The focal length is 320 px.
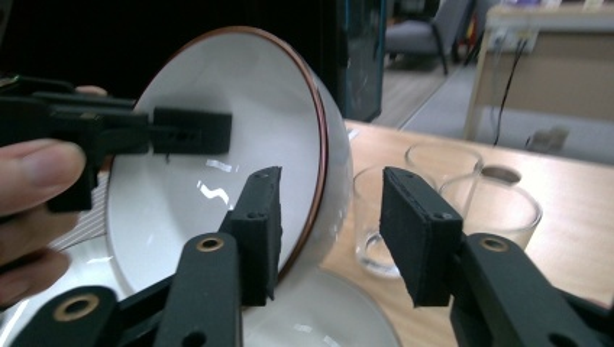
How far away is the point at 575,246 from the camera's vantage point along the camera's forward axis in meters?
0.313

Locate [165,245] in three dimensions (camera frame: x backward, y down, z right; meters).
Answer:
(-0.153, 0.035, -0.068)

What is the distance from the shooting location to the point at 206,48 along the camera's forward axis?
0.145 metres

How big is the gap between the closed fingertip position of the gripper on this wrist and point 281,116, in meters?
0.067

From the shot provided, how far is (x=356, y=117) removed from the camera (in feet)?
6.425

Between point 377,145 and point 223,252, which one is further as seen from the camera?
point 377,145

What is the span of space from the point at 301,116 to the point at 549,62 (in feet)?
5.105

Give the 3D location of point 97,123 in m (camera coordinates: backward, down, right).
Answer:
(-0.124, -0.020, -0.082)

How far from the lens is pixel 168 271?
5.63 inches

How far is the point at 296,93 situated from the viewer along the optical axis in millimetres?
152

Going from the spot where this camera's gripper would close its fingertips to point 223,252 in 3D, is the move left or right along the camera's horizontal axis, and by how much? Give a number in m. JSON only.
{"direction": "left", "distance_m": 0.026}

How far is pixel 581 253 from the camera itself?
0.304m

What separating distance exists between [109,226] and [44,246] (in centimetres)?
4.0

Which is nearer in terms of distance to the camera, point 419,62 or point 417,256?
point 417,256

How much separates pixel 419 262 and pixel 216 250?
4.7 centimetres

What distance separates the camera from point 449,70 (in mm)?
3338

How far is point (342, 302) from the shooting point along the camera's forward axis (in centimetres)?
18.5

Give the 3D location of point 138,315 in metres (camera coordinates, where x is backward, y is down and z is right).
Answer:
(-0.061, 0.028, -0.033)

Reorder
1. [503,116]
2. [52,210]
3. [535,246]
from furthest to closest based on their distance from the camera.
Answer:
[503,116] → [535,246] → [52,210]

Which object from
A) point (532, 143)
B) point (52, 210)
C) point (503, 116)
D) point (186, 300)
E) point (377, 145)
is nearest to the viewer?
point (186, 300)

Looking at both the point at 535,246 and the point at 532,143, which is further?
the point at 532,143

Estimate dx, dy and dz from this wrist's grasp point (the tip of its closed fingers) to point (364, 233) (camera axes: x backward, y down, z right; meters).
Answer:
(-0.170, 0.045, 0.044)

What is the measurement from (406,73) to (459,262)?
11.807 feet

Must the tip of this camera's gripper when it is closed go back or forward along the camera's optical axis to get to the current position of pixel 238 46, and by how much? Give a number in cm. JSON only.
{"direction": "forward", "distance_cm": 2.9}

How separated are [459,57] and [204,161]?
4113mm

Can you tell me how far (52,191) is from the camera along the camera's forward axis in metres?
0.113

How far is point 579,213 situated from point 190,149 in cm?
42.1
